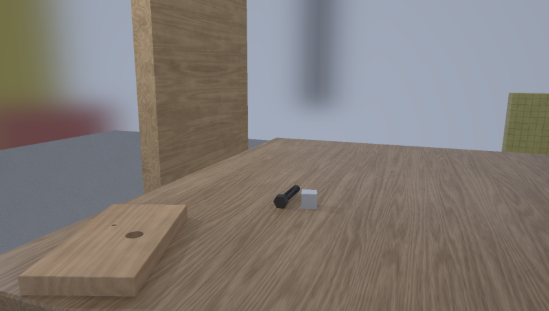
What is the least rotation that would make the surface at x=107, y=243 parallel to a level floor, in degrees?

0°

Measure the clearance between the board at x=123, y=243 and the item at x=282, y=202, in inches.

4.1 in

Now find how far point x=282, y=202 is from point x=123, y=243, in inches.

7.6 in

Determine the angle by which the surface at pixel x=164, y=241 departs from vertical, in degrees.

1°

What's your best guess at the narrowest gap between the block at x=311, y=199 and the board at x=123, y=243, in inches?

5.3 in

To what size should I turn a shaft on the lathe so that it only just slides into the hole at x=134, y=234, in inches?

0.6 in

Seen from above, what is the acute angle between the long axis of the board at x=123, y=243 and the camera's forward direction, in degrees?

1°

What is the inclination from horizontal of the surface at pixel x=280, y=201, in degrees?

90°

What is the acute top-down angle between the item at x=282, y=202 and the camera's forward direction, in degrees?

22°

